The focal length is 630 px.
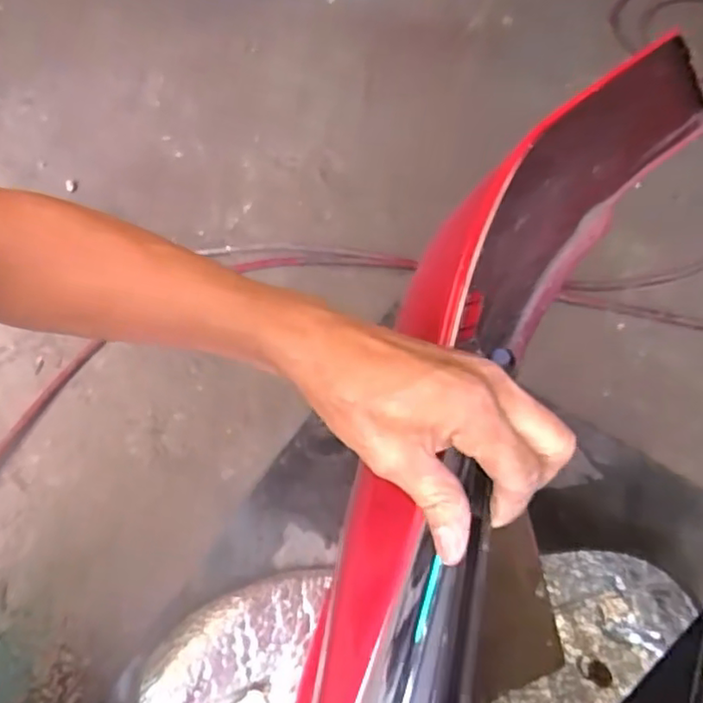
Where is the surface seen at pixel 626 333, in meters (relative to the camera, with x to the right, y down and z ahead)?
(0.402, -0.034, 0.998)

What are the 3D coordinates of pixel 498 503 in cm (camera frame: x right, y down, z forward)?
(6.9, 7.2, 32.8)

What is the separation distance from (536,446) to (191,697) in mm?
494

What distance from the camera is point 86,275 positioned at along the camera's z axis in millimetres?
337

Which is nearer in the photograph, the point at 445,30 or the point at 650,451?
the point at 650,451

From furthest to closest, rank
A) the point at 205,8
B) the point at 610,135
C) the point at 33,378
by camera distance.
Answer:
the point at 205,8, the point at 33,378, the point at 610,135

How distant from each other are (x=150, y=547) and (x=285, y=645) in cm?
18.9

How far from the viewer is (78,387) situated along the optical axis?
2.750 feet

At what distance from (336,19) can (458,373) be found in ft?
4.294

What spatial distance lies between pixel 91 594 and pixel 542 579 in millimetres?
506

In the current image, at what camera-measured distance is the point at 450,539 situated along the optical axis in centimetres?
32.8

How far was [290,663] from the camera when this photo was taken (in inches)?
27.12

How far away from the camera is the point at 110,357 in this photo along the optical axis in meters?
0.871

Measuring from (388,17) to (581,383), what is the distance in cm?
94.5

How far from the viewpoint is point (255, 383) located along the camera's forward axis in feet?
2.795

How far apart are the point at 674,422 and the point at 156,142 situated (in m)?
0.961

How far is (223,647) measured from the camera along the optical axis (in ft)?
2.165

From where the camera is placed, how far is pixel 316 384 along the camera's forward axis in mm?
322

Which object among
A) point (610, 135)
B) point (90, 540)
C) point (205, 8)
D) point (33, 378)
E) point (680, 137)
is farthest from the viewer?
point (205, 8)

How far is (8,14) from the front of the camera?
1.291 meters

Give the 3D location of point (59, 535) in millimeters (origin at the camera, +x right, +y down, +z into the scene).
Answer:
(-351, 216, 730)

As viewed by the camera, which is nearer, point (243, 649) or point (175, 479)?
point (243, 649)

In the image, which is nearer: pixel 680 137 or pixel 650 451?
pixel 680 137
